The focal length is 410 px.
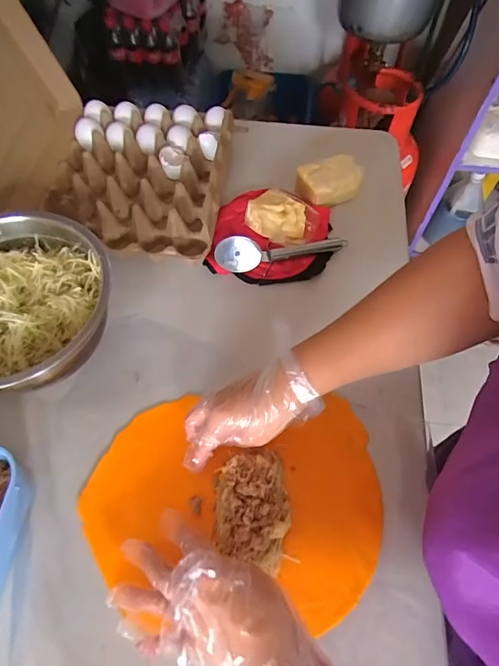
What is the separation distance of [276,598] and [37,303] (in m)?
0.369

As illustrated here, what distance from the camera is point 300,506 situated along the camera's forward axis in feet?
1.358

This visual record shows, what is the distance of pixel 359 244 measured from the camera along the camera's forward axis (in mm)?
939

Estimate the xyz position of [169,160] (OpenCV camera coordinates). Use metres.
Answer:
(-0.114, -0.247, 0.590)

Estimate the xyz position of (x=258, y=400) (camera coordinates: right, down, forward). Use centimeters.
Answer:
(0.8, 6.2, 37.4)

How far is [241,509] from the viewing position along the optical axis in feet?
1.248

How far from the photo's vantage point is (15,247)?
495mm

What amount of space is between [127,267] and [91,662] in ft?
1.345

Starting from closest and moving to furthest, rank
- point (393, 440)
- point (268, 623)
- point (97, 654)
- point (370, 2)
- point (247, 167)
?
point (268, 623) → point (97, 654) → point (393, 440) → point (247, 167) → point (370, 2)

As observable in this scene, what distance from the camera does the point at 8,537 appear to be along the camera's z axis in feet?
1.203

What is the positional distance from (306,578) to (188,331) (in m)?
0.299

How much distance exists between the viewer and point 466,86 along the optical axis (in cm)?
109.3

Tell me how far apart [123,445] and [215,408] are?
0.136 m

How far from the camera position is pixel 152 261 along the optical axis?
1.776ft

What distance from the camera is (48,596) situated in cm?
36.8

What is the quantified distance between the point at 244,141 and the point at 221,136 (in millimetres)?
144

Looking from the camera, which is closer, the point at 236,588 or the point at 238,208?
the point at 236,588

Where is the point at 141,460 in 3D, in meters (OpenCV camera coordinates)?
(-0.116, 0.138, 0.444)

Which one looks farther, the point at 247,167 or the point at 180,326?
the point at 247,167

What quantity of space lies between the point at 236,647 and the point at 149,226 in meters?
0.473

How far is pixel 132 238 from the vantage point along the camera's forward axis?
0.580 m

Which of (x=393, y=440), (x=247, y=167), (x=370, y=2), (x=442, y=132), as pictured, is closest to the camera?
(x=393, y=440)

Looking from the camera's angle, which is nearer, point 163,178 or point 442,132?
point 163,178
